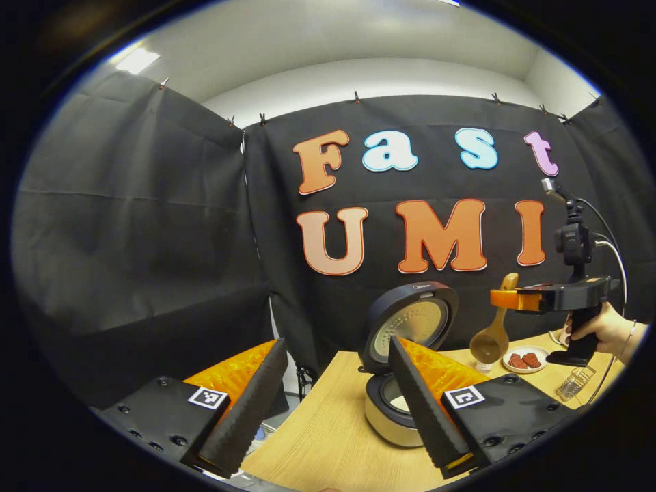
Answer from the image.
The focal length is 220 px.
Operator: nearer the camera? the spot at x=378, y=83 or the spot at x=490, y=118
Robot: the spot at x=490, y=118
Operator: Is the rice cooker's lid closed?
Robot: No, the lid is standing open.
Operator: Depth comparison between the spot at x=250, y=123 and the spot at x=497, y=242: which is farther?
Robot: the spot at x=250, y=123
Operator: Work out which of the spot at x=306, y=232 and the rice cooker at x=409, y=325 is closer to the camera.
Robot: the rice cooker at x=409, y=325
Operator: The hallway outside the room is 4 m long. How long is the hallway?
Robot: 4 m long.
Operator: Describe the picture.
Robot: A fisheye view past two gripper jaws shows an open rice cooker on a wooden table, with a hand holding another gripper at the right and colourful letters on a black curtain behind.
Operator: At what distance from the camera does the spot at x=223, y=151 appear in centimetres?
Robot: 84.8 centimeters
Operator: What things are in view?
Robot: In view are a rice cooker, a ladle, a plate of food, a small wire rack, large letters on a black curtain, a hand holding a gripper, and another pair of gripper jaws up close.
